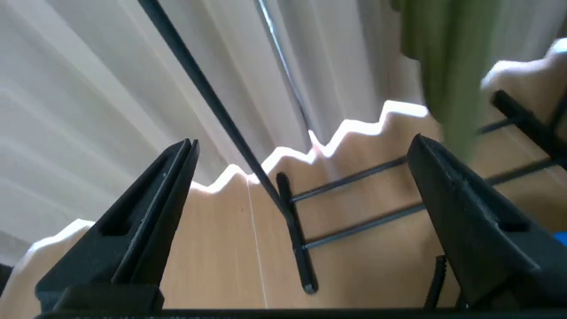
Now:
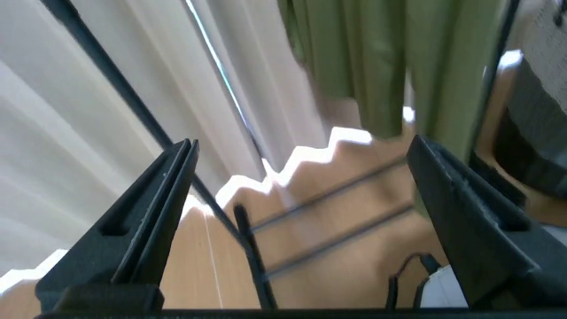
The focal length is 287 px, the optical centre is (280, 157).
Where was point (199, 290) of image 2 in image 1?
[241, 252]
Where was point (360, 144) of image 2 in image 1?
[413, 117]
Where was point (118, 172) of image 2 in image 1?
[165, 133]
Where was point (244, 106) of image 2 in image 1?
[293, 72]
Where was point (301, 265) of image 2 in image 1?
[343, 238]
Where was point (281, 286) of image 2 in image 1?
[320, 257]
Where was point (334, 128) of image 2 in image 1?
[387, 102]
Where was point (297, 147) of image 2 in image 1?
[345, 120]
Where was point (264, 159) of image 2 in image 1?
[310, 130]
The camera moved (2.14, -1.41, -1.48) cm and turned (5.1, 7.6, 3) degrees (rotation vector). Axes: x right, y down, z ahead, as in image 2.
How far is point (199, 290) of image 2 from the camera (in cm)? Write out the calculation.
Same point in image 1: (241, 252)
Lens distortion: small
Corrected for the turn = (241, 252) rotated by (-5.1, -7.6, -3) degrees = (205, 287)
Disparity in x = 205 - 199 = 6 px, too small to triangulate
Depth by eye ~ 79.2 cm
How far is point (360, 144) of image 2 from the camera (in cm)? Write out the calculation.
Same point in image 1: (413, 117)
Lens distortion: small
Corrected for the turn = (413, 117) rotated by (-5.1, -7.6, -3) degrees = (367, 139)
Disparity in x = 367 - 360 = 7 px, too small to triangulate
Depth by eye ~ 96.6 cm
